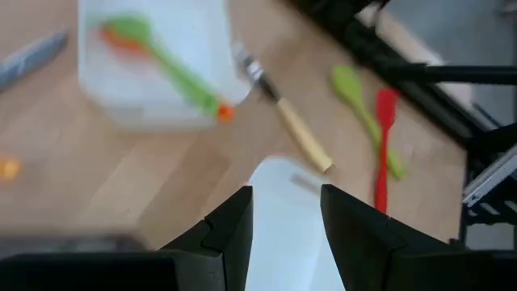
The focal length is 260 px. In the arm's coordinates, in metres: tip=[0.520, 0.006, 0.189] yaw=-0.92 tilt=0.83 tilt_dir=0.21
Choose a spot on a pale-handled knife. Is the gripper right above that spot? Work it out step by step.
Pale-handled knife: at (35, 56)
Where the gripper would land: (193, 229)
Offset right in the image ≈ -0.175 m
Offset up in the image ≈ 0.162 m
Image right, in the arm's axes = (cos(yaw), sin(yaw)) = (cos(-0.92), sin(-0.92)) = (0.606, -0.796)
Image up, in the arm's axes = (-sin(yaw), cos(yaw)) = (0.796, 0.606)
Move = offset right * image right + offset up * image up = -0.175 * (0.606, -0.796) + 0.162 * (0.796, 0.606) = (0.023, 0.237) m
New position = tip + move = (0.520, 0.006) + (0.023, 0.237) = (0.543, 0.243) m
Distance to move = sqrt(0.023^2 + 0.237^2) = 0.238 m
Lined up (within 0.02 m)? 0.238 >= 0.02, so no
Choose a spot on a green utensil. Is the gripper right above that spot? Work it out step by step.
Green utensil: at (345, 82)
Where the gripper would land: (193, 229)
Offset right in the image ≈ 0.217 m
Offset up in the image ≈ 0.232 m
Image right, in the arm's axes = (cos(yaw), sin(yaw)) = (cos(-0.92), sin(-0.92)) = (0.606, -0.796)
Image up, in the arm's axes = (-sin(yaw), cos(yaw)) = (0.796, 0.606)
Move = offset right * image right + offset up * image up = 0.217 * (0.606, -0.796) + 0.232 * (0.796, 0.606) = (0.316, -0.032) m
New position = tip + move = (0.520, 0.006) + (0.316, -0.032) = (0.836, -0.026) m
Distance to move = sqrt(0.316^2 + (-0.032)^2) = 0.318 m
Lined up (within 0.02 m)? 0.318 >= 0.02, so no
